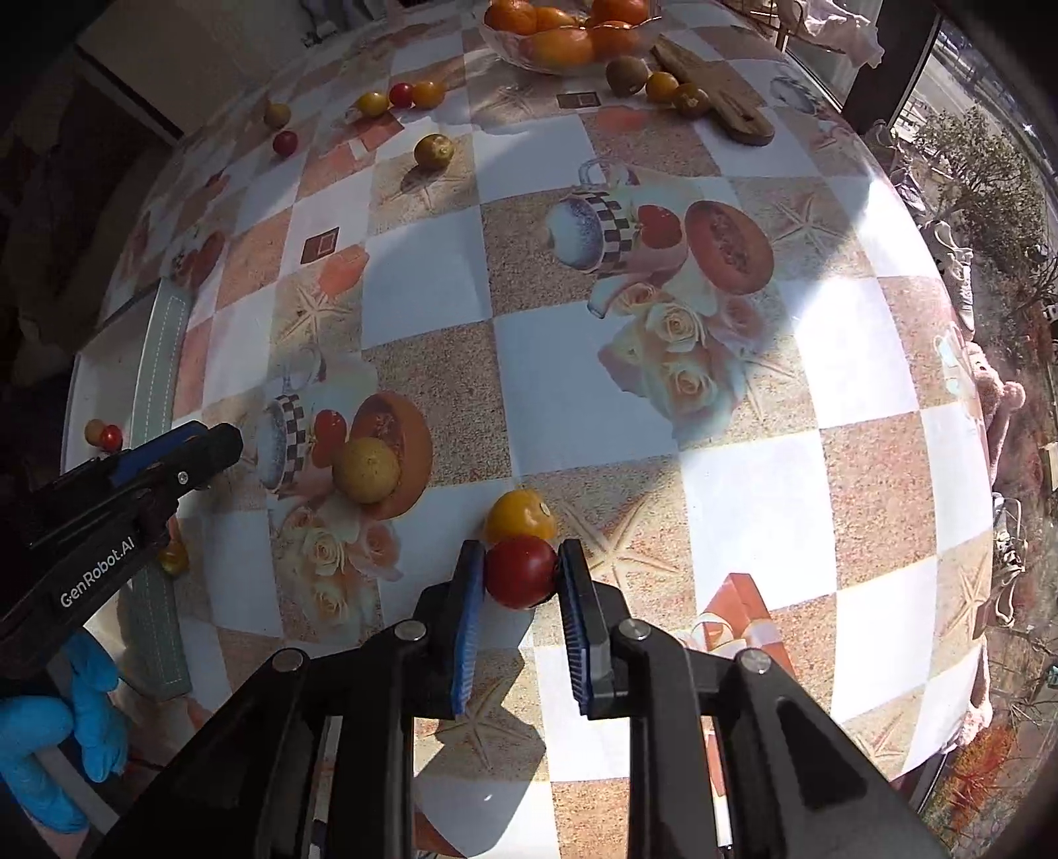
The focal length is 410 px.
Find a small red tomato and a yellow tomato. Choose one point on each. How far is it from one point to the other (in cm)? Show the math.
Small red tomato: pixel (520, 565), depth ≈ 11.3 cm
Yellow tomato: pixel (520, 511), depth ≈ 13.3 cm
Offset across the image ≈ 1.3 cm
Depth offset = 13.3 - 11.3 = 2.0 cm
Total distance = √(offset across the image² + depth offset²) = √(1.3² + 2.0²) = 2.4 cm
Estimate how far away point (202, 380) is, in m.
0.198
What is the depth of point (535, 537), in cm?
12.0
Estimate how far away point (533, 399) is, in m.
0.155
